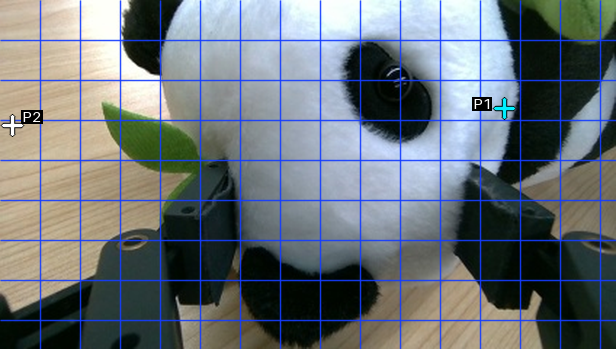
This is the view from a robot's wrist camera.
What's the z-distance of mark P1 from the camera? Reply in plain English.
10.5 cm, roughly.
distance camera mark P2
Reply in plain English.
About 15.0 cm.
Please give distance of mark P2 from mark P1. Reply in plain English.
I get 21.2 cm.
